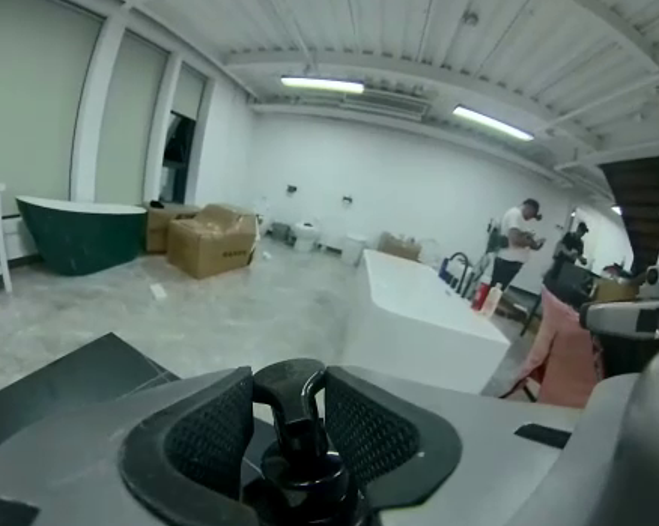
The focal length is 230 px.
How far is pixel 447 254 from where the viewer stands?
4.263m

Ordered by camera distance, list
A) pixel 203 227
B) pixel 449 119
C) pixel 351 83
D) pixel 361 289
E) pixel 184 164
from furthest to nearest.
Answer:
pixel 449 119
pixel 184 164
pixel 351 83
pixel 203 227
pixel 361 289

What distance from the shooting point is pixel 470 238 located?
4.149 m

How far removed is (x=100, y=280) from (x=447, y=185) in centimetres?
513.4

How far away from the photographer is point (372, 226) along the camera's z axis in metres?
4.330

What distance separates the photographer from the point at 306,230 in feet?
12.566

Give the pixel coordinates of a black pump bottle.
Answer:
(306, 492)

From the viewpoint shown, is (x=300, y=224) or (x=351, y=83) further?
(x=300, y=224)

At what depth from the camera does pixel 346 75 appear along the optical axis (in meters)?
2.907

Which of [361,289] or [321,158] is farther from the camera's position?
[321,158]

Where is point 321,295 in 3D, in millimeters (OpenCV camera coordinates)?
(-83, 346, 2433)

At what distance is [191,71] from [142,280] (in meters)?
3.173

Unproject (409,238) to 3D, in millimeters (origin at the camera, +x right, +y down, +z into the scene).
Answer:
(1420, -429, 4011)

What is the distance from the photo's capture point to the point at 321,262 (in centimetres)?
367.4

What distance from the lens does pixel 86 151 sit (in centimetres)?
132.0

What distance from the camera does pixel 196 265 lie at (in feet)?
6.128

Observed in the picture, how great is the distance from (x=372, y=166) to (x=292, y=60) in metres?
2.260

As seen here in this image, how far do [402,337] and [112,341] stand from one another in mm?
1095
